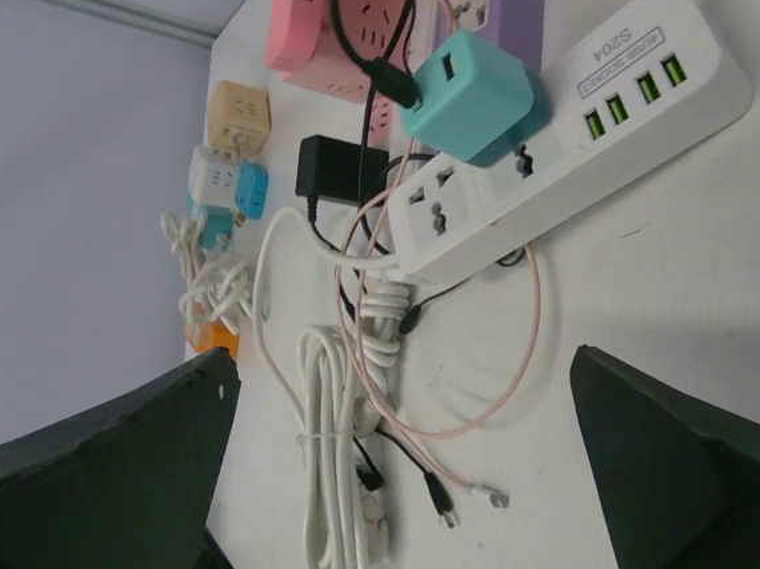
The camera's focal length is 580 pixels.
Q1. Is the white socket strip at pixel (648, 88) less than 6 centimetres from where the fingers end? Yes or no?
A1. No.

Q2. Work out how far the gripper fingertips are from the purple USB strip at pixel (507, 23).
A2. 20.2 centimetres.

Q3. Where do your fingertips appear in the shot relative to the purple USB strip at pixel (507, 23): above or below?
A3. Below.

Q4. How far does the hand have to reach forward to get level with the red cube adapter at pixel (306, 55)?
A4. 20.6 centimetres.

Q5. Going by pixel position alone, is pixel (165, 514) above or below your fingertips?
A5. Below.

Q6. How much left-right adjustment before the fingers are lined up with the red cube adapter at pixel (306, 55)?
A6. 5.5 centimetres to the left.

